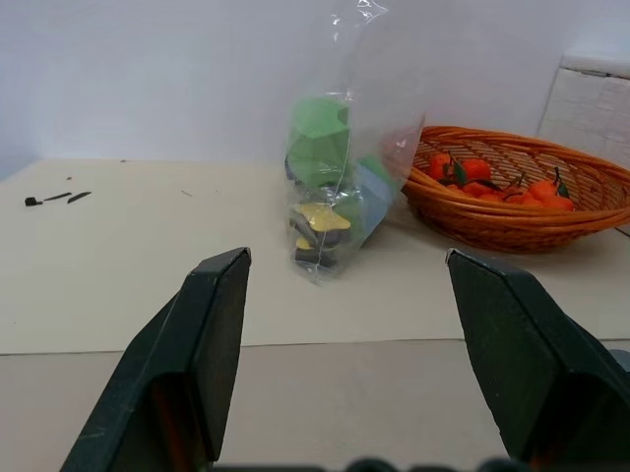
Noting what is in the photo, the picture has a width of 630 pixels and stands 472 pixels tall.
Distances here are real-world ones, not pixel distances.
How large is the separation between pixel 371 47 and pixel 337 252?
16.8 cm

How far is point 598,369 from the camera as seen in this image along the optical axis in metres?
0.060

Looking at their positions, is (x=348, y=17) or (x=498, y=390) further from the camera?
(x=348, y=17)

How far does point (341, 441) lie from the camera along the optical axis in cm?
18.9

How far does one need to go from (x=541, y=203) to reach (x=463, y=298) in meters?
0.345

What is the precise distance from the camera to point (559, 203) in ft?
1.238

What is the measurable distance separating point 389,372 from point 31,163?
554 mm

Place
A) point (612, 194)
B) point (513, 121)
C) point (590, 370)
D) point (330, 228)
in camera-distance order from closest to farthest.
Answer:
1. point (590, 370)
2. point (330, 228)
3. point (612, 194)
4. point (513, 121)

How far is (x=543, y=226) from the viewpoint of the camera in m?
0.327

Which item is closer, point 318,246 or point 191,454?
point 191,454

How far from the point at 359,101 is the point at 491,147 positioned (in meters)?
0.272

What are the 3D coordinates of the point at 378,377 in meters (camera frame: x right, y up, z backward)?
(0.037, -0.083, -0.229)

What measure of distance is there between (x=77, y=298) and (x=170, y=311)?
251 millimetres

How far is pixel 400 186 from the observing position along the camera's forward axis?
0.373m

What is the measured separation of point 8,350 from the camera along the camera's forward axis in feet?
0.743

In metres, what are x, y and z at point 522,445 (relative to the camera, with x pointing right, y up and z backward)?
(0.038, -0.038, -0.070)

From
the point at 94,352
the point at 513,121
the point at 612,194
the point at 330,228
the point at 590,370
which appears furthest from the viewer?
the point at 513,121

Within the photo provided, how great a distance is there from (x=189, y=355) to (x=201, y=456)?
0.072 ft

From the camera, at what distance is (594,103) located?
49.2 centimetres

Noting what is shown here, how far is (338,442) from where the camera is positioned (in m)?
0.188

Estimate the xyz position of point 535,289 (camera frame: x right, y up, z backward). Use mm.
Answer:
(43, -10, -74)

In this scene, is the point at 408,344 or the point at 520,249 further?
the point at 520,249

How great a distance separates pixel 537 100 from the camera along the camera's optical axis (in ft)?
1.852
